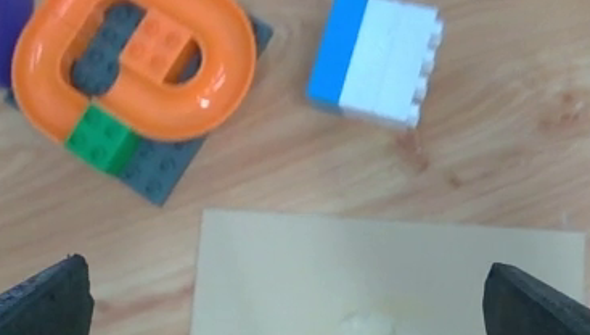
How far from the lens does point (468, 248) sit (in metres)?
0.390

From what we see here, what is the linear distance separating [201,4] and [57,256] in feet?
0.590

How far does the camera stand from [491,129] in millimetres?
398

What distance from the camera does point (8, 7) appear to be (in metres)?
0.440

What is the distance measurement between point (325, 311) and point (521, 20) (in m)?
0.203

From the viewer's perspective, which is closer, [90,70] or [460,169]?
[460,169]

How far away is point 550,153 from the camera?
15.38 inches

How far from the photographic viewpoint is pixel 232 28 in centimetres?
40.7

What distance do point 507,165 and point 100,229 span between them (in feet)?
0.811

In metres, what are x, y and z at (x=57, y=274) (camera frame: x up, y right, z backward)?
(-0.020, -0.045, -0.130)

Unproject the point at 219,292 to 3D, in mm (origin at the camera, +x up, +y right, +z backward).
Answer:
(-74, -45, -410)

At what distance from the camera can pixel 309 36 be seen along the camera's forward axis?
42.6cm

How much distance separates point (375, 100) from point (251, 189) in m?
0.093

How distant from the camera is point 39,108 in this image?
0.420 metres

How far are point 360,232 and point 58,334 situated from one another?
0.286 metres

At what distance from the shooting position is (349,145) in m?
0.412

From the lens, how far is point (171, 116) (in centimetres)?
40.5

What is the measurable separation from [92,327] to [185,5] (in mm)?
203

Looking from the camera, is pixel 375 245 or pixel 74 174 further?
pixel 74 174

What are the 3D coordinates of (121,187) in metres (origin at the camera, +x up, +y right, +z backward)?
(-0.013, -0.108, -0.433)

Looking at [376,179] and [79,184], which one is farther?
[79,184]
